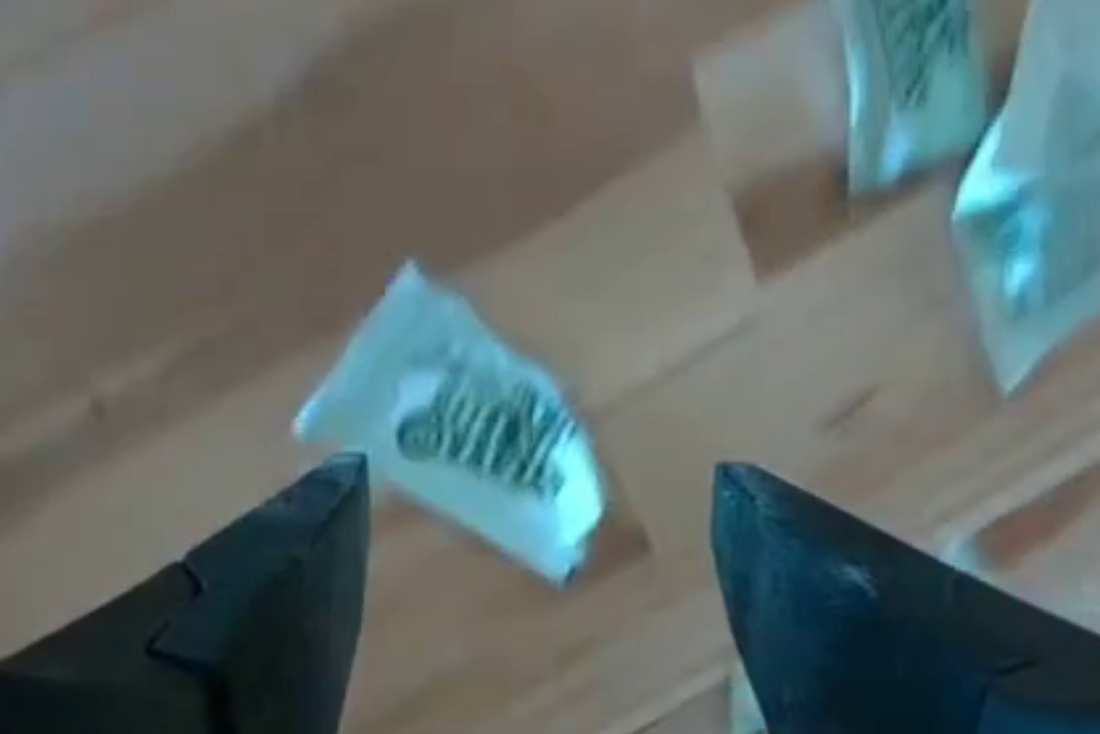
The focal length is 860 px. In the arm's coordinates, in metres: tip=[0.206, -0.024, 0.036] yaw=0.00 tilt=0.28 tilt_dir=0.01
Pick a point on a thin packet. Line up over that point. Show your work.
Thin packet: at (1082, 154)
Going straight down, the gripper lands at: (461, 379)
Gap right in the picture ≈ 0.121 m
Gap up in the picture ≈ 0.036 m
Picture right, in the arm's axes = (cos(yaw), sin(yaw)) = (cos(0.00), sin(0.00)) = (1.000, 0.000)
Picture up, in the arm's axes = (-sin(yaw), cos(yaw)) = (0.000, 1.000)
Move = gap right * picture right + gap up * picture up = 0.121 * (1.000, 0.000) + 0.036 * (0.000, 1.000) = (0.121, 0.036) m
Target = tip + move = (0.206, -0.024) + (0.121, 0.036) = (0.327, 0.012) m
Length of the move = sqrt(0.121^2 + 0.036^2) = 0.126 m
Lined up before moving (within 0.02 m)? 0.126 >= 0.02, so no
